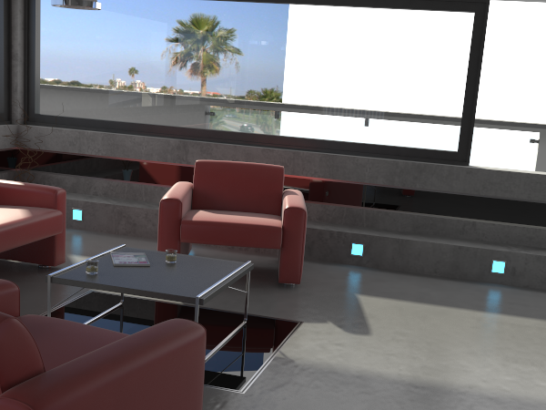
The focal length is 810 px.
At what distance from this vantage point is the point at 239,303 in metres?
5.94

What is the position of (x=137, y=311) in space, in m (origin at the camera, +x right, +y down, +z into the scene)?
(-0.94, 0.74, 5.58)

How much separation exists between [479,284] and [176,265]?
3096 millimetres

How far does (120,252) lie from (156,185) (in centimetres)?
301

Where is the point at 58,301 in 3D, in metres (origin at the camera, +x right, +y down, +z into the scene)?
(-1.52, 0.68, 5.67)

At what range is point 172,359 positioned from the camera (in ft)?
9.82

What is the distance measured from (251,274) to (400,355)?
2.09 metres

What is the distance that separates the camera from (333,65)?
25.9ft

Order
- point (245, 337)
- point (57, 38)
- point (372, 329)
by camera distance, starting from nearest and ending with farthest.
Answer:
point (245, 337) < point (372, 329) < point (57, 38)

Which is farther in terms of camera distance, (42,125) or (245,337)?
(42,125)

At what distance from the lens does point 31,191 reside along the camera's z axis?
6.44m

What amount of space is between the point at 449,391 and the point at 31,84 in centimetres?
600

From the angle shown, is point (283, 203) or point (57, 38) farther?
point (57, 38)

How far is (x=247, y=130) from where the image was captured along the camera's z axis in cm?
820

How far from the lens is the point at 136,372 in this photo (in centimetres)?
278

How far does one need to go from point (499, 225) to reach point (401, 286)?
1301mm

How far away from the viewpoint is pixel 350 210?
25.7ft

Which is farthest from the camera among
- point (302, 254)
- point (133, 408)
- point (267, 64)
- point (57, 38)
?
point (57, 38)

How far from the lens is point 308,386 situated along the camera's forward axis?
14.5 ft

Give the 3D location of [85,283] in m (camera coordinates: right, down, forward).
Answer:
(-1.09, 0.46, 4.65)

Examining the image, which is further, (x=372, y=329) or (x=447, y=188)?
(x=447, y=188)

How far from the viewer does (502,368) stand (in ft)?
16.2

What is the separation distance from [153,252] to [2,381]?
121 inches
